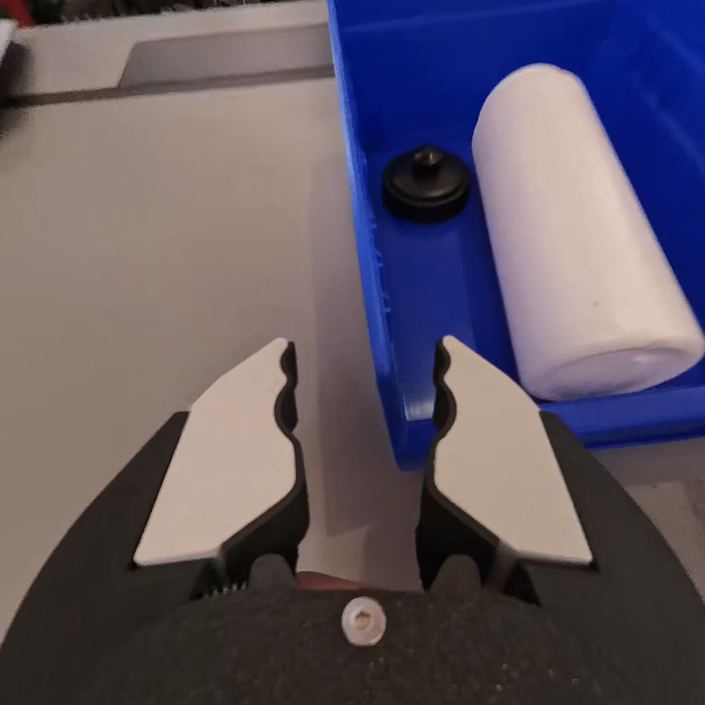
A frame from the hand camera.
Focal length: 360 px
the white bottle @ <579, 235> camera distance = 6.5 inches.
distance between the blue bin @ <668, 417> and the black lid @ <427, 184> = 7.9 inches.
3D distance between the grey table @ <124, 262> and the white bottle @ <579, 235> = 11.6 inches.
